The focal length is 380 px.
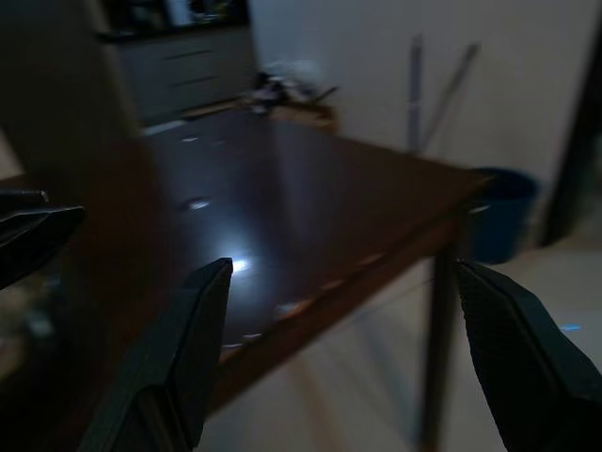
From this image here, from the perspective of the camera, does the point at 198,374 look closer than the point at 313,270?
Yes

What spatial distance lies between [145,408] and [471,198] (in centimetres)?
42.4

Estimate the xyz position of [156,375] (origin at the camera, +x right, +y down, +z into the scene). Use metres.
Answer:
(-0.026, 0.028, 0.068)

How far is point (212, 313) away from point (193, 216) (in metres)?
0.389

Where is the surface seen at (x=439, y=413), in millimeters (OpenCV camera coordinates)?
(248, 344, 678)

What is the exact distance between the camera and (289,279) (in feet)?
1.116

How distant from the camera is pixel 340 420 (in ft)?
2.915

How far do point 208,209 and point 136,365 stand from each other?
0.415m

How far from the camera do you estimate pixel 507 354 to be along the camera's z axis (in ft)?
0.274

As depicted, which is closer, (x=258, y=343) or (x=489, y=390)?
(x=489, y=390)

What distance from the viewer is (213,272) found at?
0.097m

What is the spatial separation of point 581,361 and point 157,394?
0.253 feet

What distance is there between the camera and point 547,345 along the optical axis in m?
0.072

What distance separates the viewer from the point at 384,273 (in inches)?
14.51

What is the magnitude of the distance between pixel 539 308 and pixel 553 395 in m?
0.017

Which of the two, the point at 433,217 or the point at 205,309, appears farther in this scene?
the point at 433,217

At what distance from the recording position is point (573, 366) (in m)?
0.068

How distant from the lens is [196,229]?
0.435m

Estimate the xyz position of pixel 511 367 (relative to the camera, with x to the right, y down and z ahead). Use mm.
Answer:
(46, 32, 82)

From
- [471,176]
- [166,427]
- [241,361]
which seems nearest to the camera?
[166,427]

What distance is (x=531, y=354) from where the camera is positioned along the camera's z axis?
0.245 ft

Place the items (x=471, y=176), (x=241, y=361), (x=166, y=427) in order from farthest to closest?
(x=471, y=176)
(x=241, y=361)
(x=166, y=427)

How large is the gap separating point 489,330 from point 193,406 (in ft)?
0.229
